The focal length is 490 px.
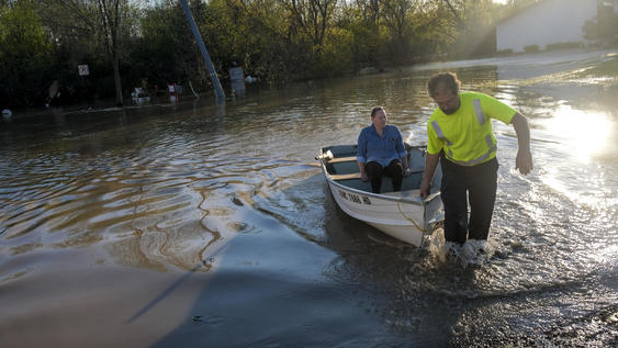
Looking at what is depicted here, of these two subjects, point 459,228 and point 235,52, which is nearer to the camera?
point 459,228

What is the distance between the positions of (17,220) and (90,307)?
13.3 feet

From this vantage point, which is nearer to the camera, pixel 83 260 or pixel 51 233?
pixel 83 260

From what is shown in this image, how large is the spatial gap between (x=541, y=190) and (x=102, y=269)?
6.69 metres

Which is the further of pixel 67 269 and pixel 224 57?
pixel 224 57

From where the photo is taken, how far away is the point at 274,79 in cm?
4427

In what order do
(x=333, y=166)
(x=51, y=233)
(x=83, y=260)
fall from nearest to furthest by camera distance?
(x=83, y=260) → (x=51, y=233) → (x=333, y=166)

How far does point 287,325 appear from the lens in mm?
4528

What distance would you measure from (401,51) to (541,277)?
5159 cm

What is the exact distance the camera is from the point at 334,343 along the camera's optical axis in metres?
4.21

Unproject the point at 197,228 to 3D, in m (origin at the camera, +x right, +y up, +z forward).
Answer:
(-1.66, -0.81, 7.19)

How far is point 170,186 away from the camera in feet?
32.3

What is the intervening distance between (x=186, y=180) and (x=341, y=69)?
40.0m

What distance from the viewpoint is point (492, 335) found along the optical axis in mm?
4167

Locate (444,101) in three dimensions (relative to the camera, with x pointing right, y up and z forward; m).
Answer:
(1.23, 0.66, 4.48)

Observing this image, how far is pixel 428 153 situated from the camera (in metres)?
4.95

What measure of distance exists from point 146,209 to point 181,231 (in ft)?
4.83

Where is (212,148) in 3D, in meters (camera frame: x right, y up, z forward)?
(-2.79, 0.73, 14.00)

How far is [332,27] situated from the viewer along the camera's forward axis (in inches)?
1904

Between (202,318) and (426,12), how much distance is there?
59097mm

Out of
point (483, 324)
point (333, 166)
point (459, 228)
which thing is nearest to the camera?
point (483, 324)

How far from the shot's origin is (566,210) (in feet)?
23.0

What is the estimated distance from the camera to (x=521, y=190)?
8.09m
